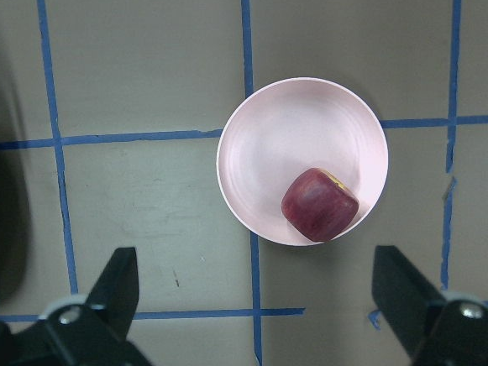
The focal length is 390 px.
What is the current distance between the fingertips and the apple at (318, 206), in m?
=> It's 0.259 meters.
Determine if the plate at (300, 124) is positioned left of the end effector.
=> no
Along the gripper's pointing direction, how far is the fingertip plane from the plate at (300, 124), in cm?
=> I'd say 31.5 centimeters.
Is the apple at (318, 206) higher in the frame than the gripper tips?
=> Yes.
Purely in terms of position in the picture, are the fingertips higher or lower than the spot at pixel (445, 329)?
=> The fingertips are higher in the picture.
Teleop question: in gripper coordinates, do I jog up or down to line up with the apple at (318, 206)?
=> Go down.
